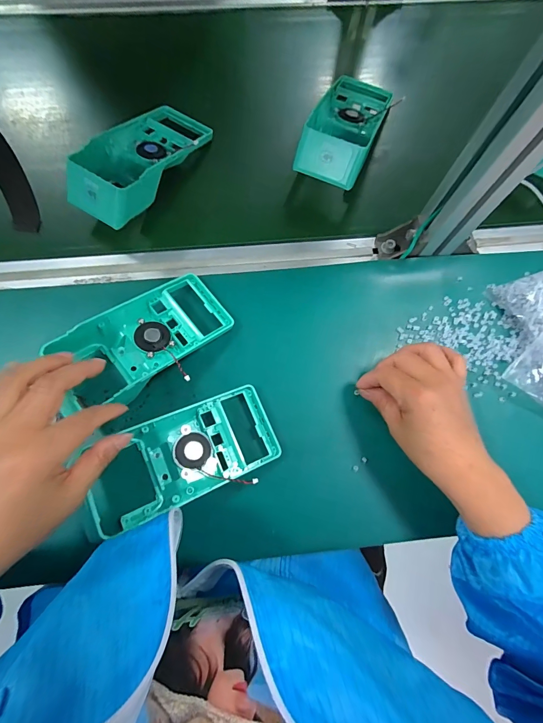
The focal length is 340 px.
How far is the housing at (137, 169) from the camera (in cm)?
40.8
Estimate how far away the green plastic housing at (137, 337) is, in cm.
34.7
